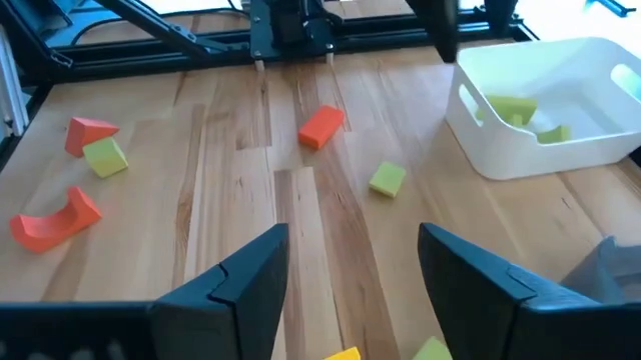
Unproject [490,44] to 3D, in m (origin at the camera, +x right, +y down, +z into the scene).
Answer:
(0.269, -0.225, 0.531)

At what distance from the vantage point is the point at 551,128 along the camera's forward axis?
40.1cm

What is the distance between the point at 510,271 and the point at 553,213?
0.324 meters

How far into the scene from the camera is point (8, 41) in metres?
0.419

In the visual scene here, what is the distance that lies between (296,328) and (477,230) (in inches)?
7.74

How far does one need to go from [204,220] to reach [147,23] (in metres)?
0.298

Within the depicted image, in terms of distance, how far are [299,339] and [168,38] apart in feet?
1.426

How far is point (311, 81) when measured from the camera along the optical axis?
1.566 feet

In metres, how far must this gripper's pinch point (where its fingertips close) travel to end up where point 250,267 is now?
0.045

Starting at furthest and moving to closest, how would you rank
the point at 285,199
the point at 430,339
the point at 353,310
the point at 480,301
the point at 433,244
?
the point at 285,199 > the point at 353,310 > the point at 430,339 > the point at 433,244 > the point at 480,301

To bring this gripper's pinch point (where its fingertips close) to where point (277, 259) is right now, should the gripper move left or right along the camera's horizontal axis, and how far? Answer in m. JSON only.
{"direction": "left", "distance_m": 0.023}

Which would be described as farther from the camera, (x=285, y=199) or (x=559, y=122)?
(x=559, y=122)

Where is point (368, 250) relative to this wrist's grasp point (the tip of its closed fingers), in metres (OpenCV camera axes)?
(0.029, 0.048, 0.202)

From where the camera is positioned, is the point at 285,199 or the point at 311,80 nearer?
the point at 285,199

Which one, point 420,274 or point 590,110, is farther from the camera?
point 590,110

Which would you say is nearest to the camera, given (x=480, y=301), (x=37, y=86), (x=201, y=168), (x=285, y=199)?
(x=480, y=301)

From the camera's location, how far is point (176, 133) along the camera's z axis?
1.361 feet

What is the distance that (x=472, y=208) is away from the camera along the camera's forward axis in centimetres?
33.8

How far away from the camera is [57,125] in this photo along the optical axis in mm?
427

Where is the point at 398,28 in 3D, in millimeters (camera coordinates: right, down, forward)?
(119, -256, 542)

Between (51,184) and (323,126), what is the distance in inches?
12.57

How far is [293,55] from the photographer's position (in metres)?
0.484

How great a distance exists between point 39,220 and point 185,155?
0.501 ft

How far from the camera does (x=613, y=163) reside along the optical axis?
370mm

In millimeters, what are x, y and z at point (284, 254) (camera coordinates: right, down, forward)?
(-12, 21, 94)

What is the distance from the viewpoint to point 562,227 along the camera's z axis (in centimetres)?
32.2

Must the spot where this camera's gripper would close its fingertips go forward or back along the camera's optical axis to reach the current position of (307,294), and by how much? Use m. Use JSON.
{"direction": "forward", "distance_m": 0.177}
